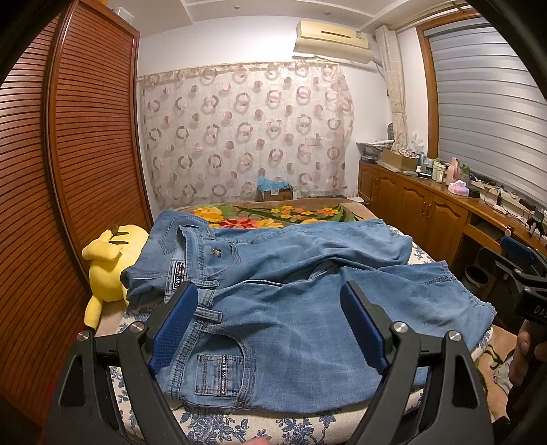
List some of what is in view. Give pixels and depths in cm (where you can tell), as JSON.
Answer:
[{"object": "slatted wardrobe", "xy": [68, 171]}, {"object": "wooden counter", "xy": [444, 212], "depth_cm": 103.2}, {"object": "floral blanket", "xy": [274, 215], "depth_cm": 131.4}, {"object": "yellow plush toy", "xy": [109, 263], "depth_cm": 50.3}]

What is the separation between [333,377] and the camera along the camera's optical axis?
0.186m

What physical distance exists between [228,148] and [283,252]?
178.2 cm

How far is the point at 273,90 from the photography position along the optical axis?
1.735m

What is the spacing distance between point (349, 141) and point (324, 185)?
0.565m

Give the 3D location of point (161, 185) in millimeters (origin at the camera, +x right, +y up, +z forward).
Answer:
(-1118, 464, 1996)

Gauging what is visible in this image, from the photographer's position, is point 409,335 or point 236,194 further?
point 236,194

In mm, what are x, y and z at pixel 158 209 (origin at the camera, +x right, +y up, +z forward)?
(-1204, 222, 2097)

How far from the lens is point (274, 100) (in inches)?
70.04

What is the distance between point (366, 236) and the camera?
0.454 metres

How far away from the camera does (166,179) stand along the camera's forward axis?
1.974 metres

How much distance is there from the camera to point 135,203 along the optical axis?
104.3 cm

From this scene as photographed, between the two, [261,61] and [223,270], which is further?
[261,61]

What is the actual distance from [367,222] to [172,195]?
201.3cm

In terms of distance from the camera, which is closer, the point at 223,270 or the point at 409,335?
the point at 409,335

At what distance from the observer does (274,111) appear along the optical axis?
182.4 centimetres

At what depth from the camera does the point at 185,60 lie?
1497mm

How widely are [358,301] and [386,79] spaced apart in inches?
94.70
